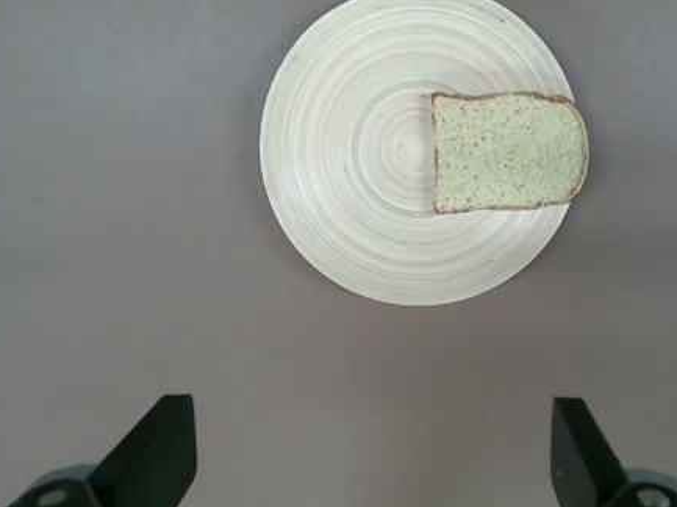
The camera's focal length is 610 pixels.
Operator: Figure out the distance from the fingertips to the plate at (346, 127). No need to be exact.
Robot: The gap between the jaw tips and the plate is about 0.45 m.
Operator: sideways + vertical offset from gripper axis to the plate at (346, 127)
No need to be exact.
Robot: The in-plane displacement from the gripper axis to the plate at (346, 127) amounts to 0.05 m to the left and 0.10 m up.
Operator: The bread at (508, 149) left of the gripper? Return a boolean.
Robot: false
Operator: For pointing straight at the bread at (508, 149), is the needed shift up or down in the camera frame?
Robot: Going by the hand-eye camera, the hand must shift toward the bread at (508, 149) up.
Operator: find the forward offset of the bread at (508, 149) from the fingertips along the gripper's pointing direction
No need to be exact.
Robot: To be level with the bread at (508, 149), the gripper must still advance 0.41 m.
